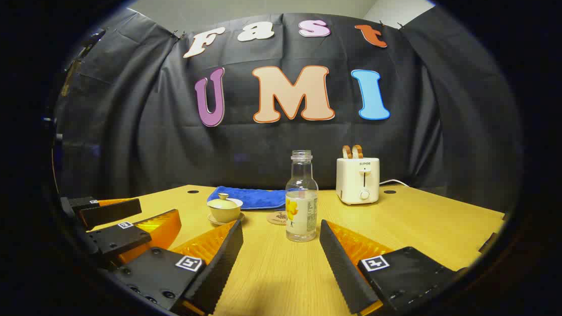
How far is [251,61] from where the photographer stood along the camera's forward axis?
67.2 centimetres

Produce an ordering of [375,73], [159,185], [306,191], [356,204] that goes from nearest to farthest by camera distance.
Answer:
[306,191] → [356,204] → [375,73] → [159,185]

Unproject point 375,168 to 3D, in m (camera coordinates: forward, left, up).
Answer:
(0.437, -0.296, -0.041)

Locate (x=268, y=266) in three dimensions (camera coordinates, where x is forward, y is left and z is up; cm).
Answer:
(20.2, 2.1, -19.9)

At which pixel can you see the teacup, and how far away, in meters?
(224, 211), 0.332 meters

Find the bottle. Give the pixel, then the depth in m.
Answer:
(302,199), 0.273 m

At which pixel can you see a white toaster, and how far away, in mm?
[358,180], 455 mm

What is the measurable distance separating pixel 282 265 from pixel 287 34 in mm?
1083

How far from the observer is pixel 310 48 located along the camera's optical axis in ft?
2.092

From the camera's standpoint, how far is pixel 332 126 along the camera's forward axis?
665 millimetres

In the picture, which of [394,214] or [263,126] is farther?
[263,126]

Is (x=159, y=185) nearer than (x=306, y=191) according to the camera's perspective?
No

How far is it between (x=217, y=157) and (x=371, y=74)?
91.6 centimetres

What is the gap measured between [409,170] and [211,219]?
0.875 m

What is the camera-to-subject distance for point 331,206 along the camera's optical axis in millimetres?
501

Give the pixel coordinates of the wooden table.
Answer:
[428,225]

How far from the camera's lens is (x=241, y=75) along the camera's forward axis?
2.233 ft

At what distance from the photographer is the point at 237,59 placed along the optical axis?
68.1cm

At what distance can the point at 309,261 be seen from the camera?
0.690ft

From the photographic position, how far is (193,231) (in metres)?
0.300

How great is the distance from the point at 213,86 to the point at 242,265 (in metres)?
0.808
